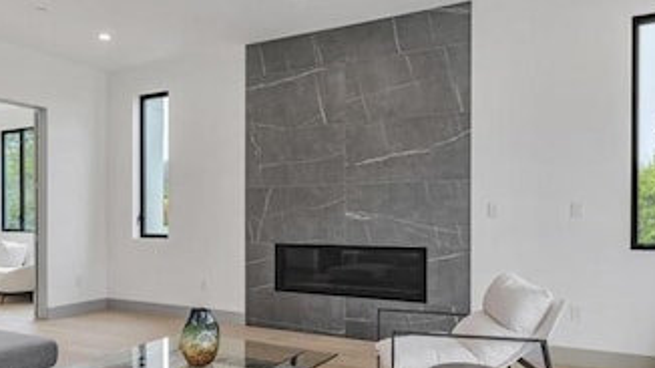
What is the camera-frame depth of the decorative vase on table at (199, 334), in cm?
285.2
